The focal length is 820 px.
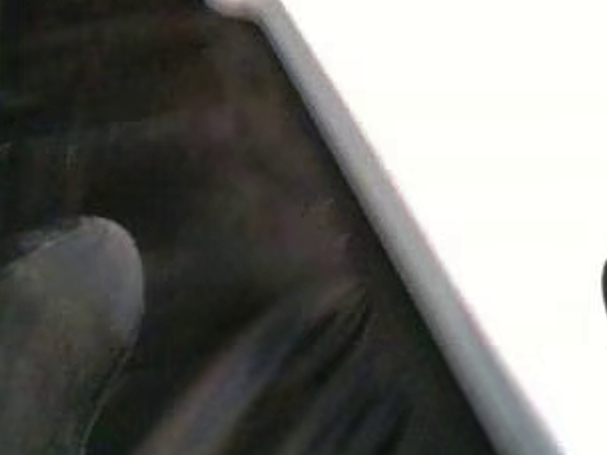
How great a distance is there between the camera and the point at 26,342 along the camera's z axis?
0.246 feet

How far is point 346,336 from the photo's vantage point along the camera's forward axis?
24.0 centimetres

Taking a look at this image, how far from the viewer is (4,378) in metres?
0.071

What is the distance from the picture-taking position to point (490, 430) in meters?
0.213

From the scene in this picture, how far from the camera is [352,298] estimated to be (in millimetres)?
249

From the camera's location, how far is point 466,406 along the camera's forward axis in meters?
0.220

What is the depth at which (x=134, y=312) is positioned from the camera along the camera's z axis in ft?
0.326

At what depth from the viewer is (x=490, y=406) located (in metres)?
0.215
